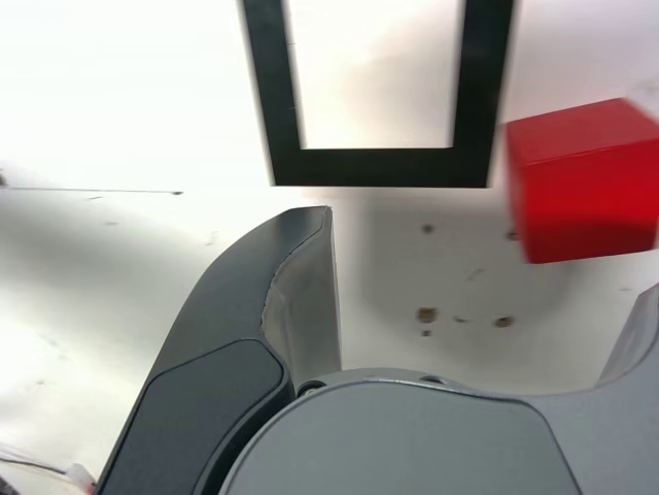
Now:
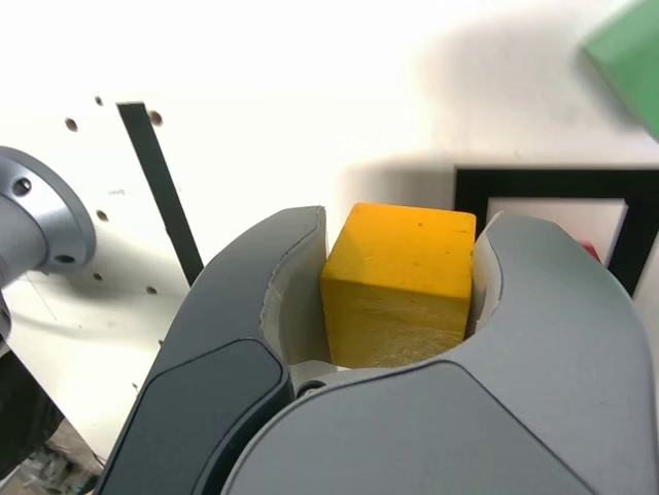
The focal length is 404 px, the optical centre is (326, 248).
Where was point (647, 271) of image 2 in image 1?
[513, 63]
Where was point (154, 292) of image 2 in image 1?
out of view
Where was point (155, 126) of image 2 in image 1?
out of view
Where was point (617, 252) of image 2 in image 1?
[469, 30]
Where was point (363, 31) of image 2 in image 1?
out of view
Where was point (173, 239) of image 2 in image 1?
out of view
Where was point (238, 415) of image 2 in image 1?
on the gripper
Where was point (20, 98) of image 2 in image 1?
out of view
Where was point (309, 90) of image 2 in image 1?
out of view
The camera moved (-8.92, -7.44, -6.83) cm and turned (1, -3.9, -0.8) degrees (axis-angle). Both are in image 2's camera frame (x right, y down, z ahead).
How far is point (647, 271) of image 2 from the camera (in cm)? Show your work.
Match in image 1: (513, 63)
Lens distortion: small
Corrected for the turn = (513, 63) rotated by (-1, 3.9, 0.8) degrees = (549, 68)
Parallax in y = 68 - 271 = -203 px
Pixels from centre = 68 - 248 = -180 px
Depth = (focal length * move down - pixels from centre * move ahead) / parallax = (404 * (-7.44) - (-180) * (-6.83)) / (-203) = (-3005.76 - 1229.4) / (-203) = -4235.16 / (-203) = 20.9 cm
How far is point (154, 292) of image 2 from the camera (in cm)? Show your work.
Match in image 1: out of view, so can't triangulate
Depth ≈ 32.5 cm
